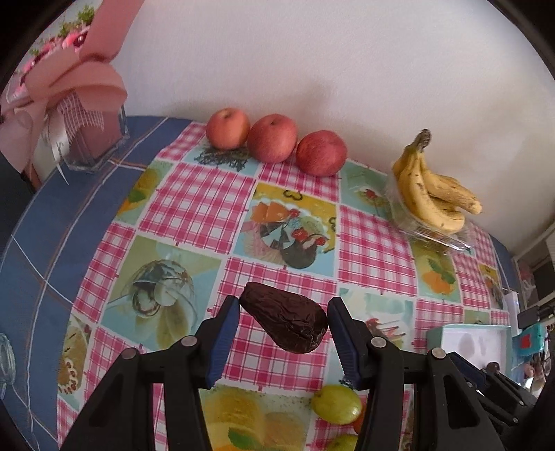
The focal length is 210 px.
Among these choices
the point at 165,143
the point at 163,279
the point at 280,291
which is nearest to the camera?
the point at 280,291

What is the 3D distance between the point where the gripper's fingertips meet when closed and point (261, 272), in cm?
9.7

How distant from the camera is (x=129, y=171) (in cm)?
25.9

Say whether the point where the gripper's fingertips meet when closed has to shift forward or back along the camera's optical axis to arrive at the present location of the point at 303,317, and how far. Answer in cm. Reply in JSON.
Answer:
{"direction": "back", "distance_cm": 2.3}

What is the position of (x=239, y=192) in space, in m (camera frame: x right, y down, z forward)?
(-0.054, -0.067, 0.269)

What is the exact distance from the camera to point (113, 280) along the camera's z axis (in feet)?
0.599

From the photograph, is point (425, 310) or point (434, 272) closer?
point (425, 310)

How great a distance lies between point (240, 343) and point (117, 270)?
0.161 metres

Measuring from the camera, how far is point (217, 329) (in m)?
0.083

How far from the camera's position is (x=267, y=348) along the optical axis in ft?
0.621

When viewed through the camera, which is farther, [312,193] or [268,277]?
[312,193]

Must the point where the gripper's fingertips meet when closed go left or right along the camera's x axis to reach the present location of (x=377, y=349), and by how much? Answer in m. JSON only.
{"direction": "right", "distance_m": 0.037}

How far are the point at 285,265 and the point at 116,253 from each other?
0.206 meters

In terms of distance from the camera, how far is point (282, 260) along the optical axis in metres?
0.236

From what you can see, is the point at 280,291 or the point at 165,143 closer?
the point at 280,291

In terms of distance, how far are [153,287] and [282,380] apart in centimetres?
16.1

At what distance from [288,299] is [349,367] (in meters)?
0.054

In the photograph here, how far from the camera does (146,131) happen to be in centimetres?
31.4

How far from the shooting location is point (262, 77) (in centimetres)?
27.6

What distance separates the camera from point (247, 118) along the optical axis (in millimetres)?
291

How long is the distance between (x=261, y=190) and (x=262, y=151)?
6.4cm

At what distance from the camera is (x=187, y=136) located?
1.061ft

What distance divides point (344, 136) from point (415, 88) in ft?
0.544

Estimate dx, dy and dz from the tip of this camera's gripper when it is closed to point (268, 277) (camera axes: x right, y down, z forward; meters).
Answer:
(-0.013, 0.000, 0.094)

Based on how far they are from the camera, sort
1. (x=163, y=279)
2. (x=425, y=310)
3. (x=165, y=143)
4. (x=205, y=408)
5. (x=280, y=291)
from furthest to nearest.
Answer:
1. (x=165, y=143)
2. (x=425, y=310)
3. (x=163, y=279)
4. (x=205, y=408)
5. (x=280, y=291)

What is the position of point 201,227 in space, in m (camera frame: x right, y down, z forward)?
(-0.093, -0.020, 0.235)

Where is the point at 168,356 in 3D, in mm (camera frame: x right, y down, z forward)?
(-42, 42, 64)
